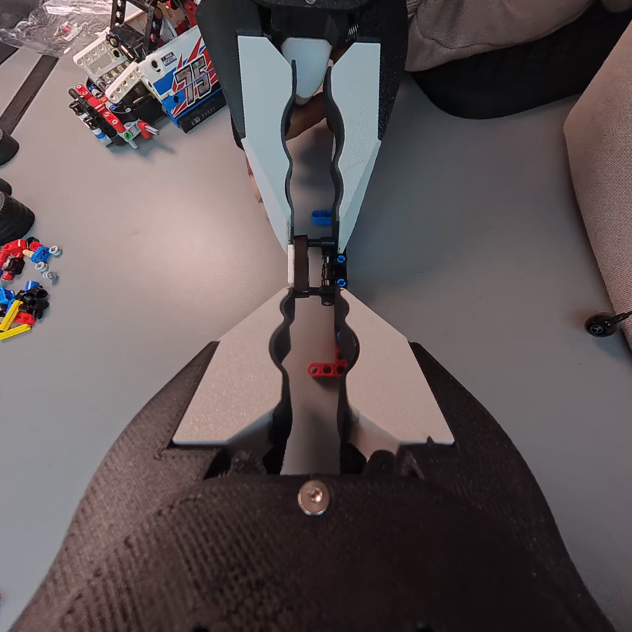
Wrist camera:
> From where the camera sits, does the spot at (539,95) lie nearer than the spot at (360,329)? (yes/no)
No.
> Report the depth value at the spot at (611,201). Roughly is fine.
0.16 metres.
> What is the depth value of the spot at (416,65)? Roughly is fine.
0.22 metres.
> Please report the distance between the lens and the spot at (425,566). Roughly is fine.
0.04 metres.
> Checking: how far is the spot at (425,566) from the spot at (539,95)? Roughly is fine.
0.31 metres.
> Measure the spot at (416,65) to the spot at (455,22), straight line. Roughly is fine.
0.03 metres.
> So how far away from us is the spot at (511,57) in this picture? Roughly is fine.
0.21 metres.
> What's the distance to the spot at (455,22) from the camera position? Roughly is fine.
0.20 metres.
